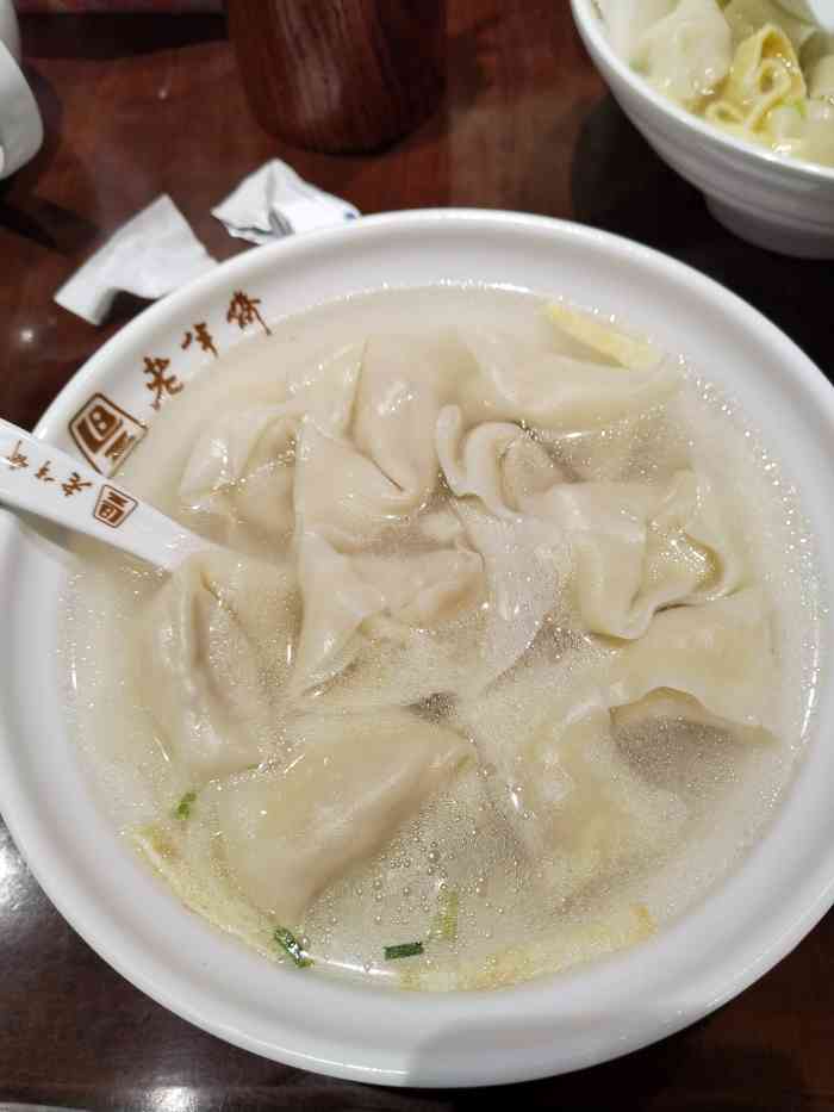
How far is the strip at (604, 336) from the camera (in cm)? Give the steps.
Endpoints: (548, 305), (657, 364)
Real size ≈ 3.7 cm
Apparent size = √((657 − 548)² + (364 − 305)²) = 124 px
Focal length ≈ 830 px
Distance from the camera = focal length × real size / apparent size = 830 × 3.7 / 124 = 24.8 cm
